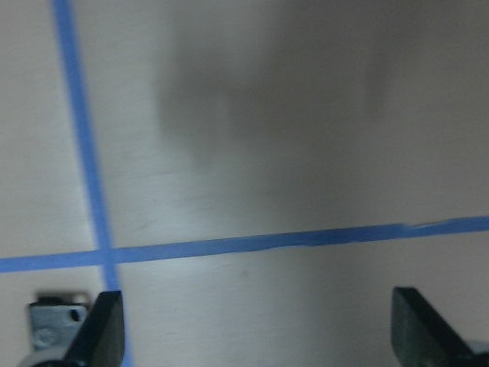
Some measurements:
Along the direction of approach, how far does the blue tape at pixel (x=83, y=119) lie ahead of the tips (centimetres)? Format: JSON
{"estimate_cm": 8.5}
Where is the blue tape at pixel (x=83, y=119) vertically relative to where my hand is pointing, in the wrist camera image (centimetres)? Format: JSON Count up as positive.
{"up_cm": 6.0}
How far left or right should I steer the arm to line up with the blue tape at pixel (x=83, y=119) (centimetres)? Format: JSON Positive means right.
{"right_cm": -8.7}
